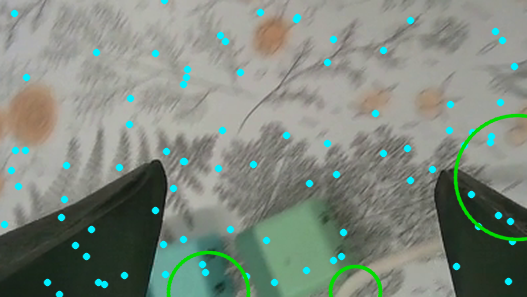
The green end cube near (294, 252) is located 11 cm from the end effector's fingertips.
